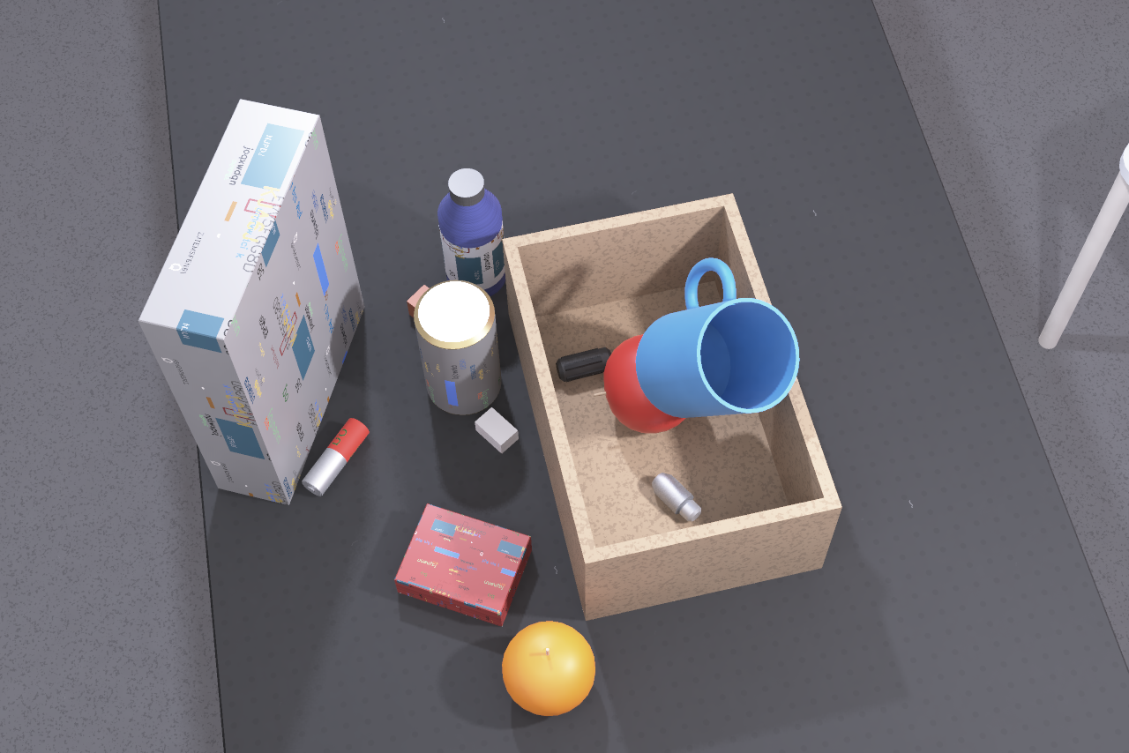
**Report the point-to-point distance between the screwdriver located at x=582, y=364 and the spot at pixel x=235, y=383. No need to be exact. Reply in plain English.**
34 centimetres

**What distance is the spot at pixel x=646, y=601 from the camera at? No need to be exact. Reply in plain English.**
Close to 128 centimetres.

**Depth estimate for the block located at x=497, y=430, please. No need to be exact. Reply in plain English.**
Depth: 135 centimetres.

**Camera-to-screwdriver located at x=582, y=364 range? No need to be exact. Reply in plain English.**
137 centimetres from the camera.

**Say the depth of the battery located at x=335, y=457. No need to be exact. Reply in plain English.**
Estimated at 134 centimetres.

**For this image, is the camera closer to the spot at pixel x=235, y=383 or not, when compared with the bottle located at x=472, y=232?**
yes

